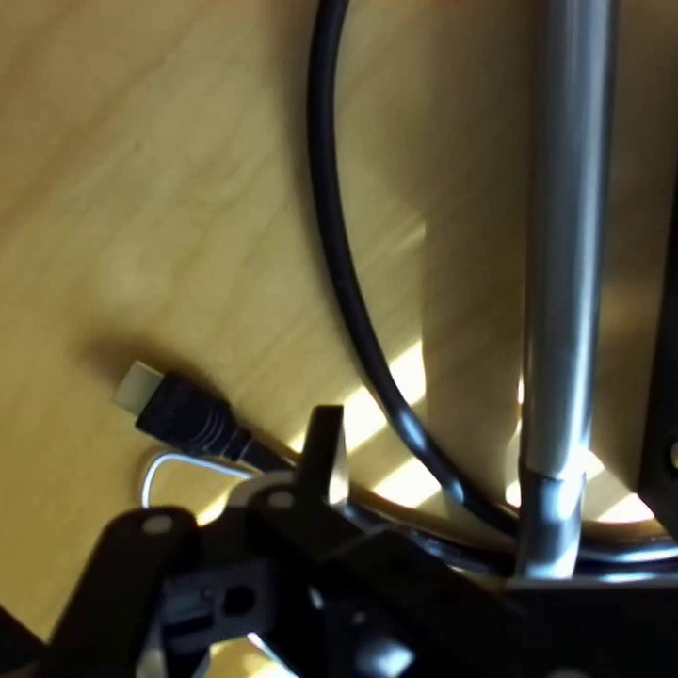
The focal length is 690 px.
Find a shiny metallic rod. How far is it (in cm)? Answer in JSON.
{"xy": [574, 50], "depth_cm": 16.3}
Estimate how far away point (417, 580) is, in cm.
8.9
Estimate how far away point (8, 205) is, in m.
0.196
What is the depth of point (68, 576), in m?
0.225
